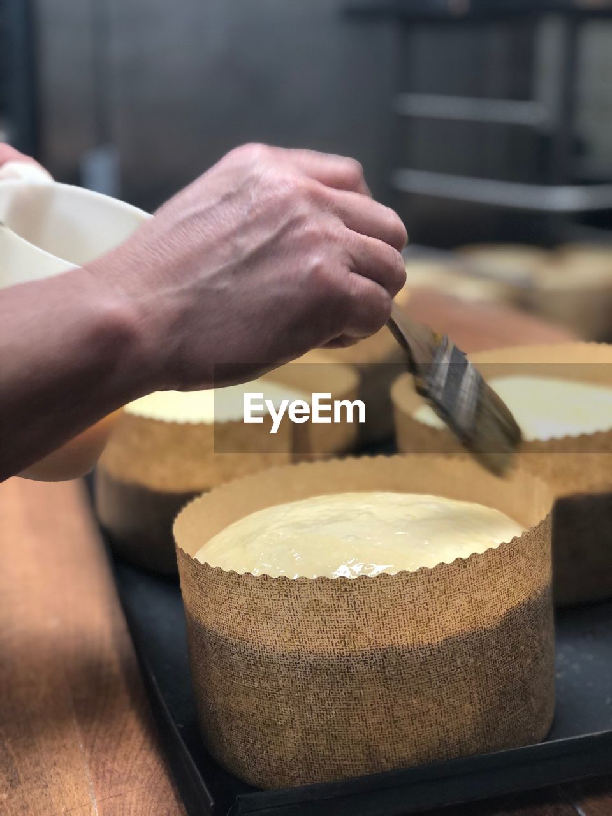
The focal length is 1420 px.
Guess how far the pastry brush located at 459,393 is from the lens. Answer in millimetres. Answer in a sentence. In camera coordinates, the pastry brush located at 459,393 has a depth of 654 millimetres.
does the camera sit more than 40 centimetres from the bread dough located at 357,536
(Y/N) Y
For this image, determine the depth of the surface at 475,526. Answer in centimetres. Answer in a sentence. The estimated depth of the surface at 475,526 from the camera is 67.3 centimetres.
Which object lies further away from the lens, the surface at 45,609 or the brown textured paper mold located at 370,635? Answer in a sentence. Out of the surface at 45,609 and the brown textured paper mold located at 370,635, the one further from the camera is the surface at 45,609.
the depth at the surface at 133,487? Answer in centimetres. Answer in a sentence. The surface at 133,487 sits 84.7 centimetres from the camera.
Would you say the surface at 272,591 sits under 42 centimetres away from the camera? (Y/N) N
